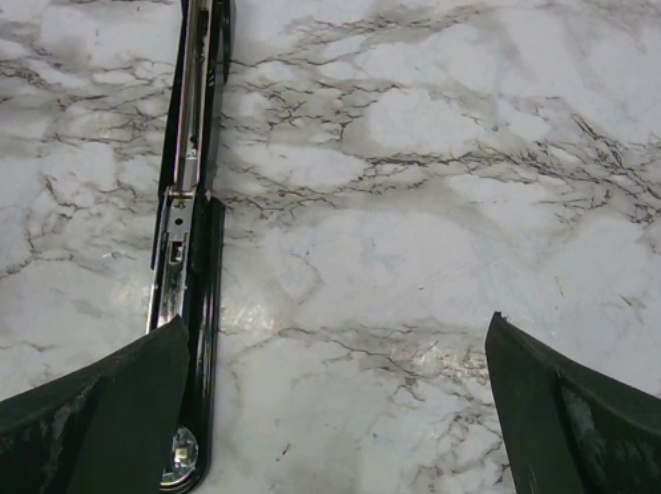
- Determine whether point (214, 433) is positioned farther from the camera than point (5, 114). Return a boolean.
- False
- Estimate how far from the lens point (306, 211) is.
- Somewhere near 29.2 centimetres.
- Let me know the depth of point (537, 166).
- Depth: 29.7 centimetres.
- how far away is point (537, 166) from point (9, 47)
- Somewhere around 32.2 centimetres.
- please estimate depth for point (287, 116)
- Around 31.0 centimetres.
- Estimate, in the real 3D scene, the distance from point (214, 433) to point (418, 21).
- Estimated: 26.8 centimetres.
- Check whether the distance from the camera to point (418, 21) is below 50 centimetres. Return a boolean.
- True
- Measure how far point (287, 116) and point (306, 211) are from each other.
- Around 6.1 centimetres.
